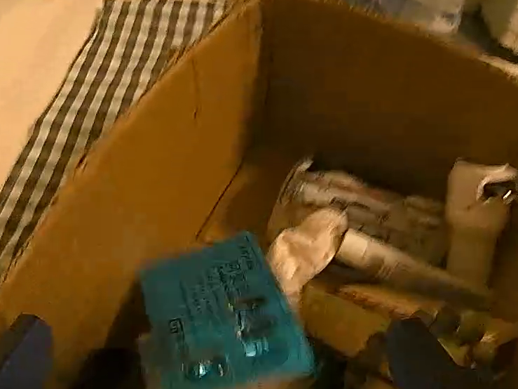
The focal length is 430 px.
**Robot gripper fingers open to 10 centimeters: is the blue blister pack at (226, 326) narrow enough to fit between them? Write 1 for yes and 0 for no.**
1

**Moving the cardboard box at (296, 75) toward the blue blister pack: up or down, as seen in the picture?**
down

